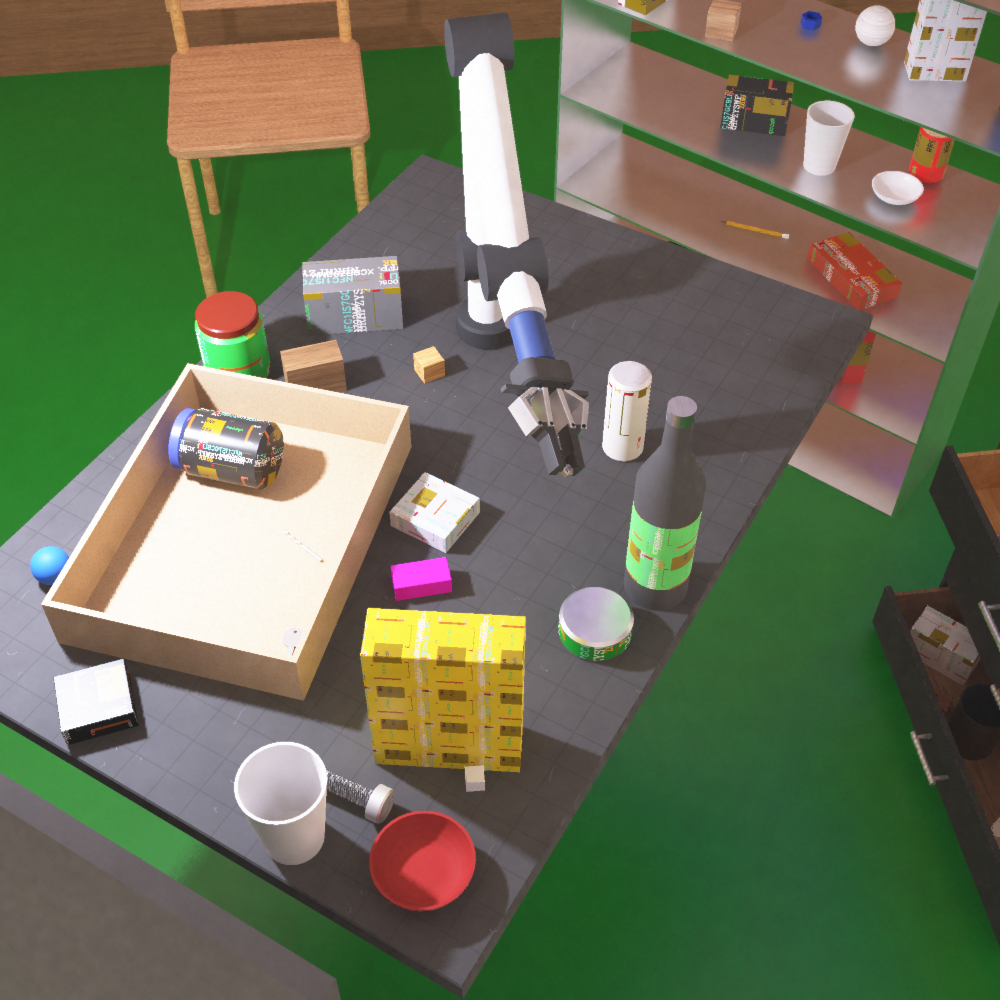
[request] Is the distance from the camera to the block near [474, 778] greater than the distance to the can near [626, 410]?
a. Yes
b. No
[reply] b
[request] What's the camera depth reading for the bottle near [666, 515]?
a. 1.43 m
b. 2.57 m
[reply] a
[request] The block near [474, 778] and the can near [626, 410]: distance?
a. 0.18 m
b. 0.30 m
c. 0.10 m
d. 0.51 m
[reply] d
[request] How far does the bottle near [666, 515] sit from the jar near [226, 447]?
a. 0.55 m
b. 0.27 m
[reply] a
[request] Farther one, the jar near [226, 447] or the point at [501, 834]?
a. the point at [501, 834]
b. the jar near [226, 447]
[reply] b
